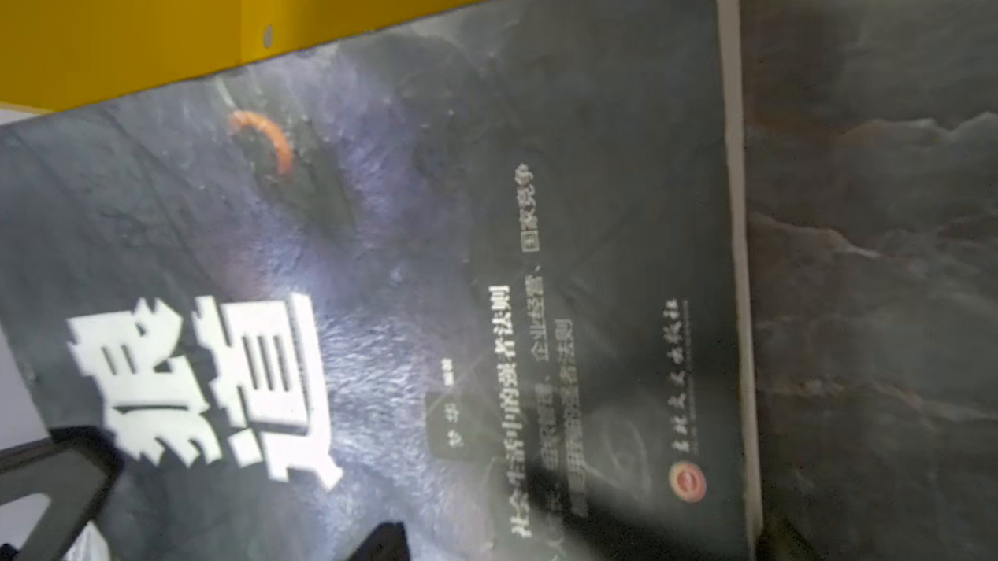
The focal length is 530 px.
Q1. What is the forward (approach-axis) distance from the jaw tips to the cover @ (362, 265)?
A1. Still 36 millimetres.

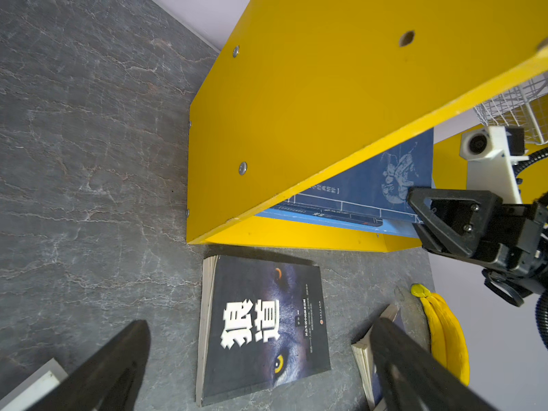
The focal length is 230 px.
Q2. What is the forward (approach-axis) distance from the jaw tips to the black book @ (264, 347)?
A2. Still 125 millimetres.

